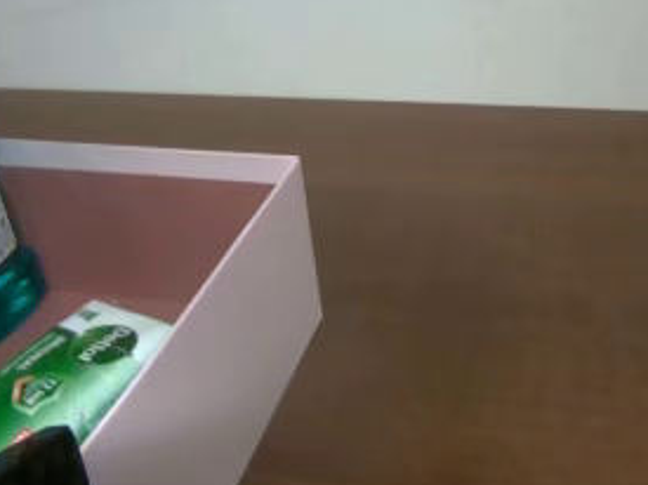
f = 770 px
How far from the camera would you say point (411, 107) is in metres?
0.616 meters

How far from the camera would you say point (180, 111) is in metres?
0.650 meters

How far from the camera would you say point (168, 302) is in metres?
0.428 meters

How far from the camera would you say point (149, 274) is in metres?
0.425 meters

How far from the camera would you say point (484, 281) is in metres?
0.409 meters

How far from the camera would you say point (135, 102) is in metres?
0.680 meters

